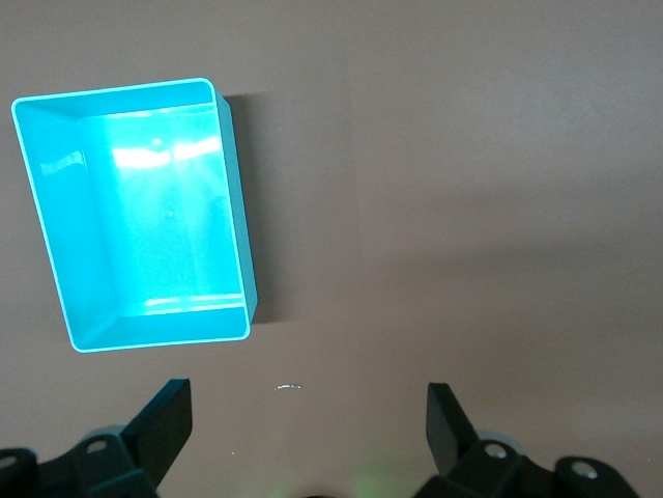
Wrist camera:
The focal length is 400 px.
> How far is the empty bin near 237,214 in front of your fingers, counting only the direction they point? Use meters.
~0.382 meters
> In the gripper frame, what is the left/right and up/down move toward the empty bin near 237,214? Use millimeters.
Left: 120 millimeters / up: 82 millimeters
